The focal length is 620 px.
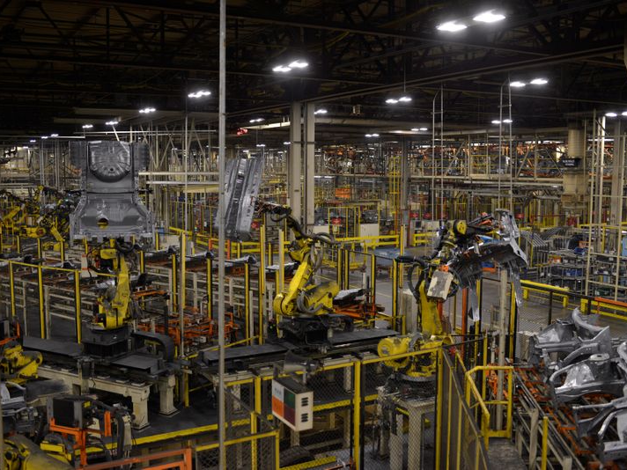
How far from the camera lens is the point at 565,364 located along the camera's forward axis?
8653 millimetres

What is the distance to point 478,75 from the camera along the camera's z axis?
1218 centimetres

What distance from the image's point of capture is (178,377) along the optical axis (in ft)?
31.1

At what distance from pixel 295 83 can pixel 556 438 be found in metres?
11.4

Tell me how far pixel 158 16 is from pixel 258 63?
2.65 meters

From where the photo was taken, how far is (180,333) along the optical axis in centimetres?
1013

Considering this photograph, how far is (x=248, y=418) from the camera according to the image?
707cm

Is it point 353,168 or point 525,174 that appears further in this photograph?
point 353,168

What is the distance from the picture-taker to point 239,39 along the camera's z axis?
13.3 metres

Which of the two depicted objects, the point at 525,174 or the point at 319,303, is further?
the point at 525,174

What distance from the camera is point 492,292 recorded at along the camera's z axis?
755 inches

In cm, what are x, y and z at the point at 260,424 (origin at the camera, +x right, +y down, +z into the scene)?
(-61, 218, 707)

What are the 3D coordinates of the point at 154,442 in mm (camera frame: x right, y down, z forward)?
(-2138, 2790, 8284)

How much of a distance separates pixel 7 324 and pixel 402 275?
6.67 metres

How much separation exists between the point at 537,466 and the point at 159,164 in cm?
1354

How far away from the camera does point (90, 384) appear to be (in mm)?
9015

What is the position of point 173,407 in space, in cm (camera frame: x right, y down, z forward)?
(-205, 251, 900)

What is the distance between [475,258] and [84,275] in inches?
385

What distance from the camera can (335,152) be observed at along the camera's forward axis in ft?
140

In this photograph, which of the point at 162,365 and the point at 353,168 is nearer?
the point at 162,365

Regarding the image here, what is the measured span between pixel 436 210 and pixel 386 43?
751 inches

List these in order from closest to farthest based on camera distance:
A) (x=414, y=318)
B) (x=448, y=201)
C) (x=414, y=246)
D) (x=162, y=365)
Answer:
(x=162, y=365)
(x=414, y=318)
(x=414, y=246)
(x=448, y=201)

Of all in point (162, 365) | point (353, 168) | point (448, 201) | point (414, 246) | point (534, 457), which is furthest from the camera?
point (353, 168)
